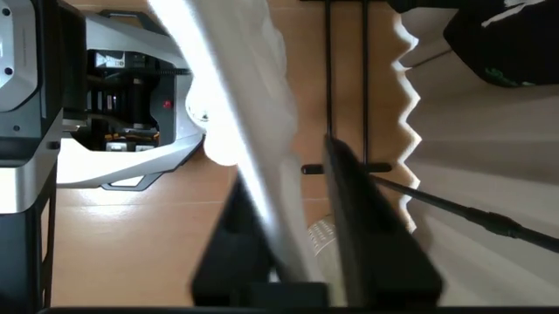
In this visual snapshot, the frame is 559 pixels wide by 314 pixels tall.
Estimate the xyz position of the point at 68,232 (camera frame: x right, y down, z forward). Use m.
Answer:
(-0.843, 0.301, 1.114)

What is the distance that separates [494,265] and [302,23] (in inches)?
43.42

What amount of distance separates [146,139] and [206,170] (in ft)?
0.93

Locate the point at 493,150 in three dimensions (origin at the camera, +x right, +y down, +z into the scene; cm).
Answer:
(65.3, -2.2, 84.9)

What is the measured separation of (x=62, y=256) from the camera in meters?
1.12

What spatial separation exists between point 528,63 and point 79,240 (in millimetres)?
1516

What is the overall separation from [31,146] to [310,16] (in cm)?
112.4

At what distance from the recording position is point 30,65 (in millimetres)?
310

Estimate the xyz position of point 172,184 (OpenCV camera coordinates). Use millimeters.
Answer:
(-435, 110, 1151)

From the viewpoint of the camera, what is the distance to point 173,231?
45.96 inches

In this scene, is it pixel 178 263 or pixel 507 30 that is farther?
pixel 178 263

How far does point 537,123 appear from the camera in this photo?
71.0 cm

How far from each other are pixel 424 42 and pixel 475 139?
1.507 ft

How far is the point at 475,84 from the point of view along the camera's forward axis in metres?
0.90

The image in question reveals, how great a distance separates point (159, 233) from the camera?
116.1 cm

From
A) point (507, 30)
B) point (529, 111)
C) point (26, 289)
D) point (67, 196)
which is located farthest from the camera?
point (67, 196)

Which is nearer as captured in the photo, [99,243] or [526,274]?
[526,274]

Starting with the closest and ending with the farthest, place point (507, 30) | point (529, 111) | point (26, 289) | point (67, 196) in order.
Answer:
point (26, 289), point (507, 30), point (529, 111), point (67, 196)

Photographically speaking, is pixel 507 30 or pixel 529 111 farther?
pixel 529 111

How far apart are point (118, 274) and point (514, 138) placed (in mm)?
1477

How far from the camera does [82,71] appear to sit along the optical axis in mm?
422

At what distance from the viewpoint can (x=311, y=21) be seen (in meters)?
1.18

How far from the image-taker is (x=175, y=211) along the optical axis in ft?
3.81
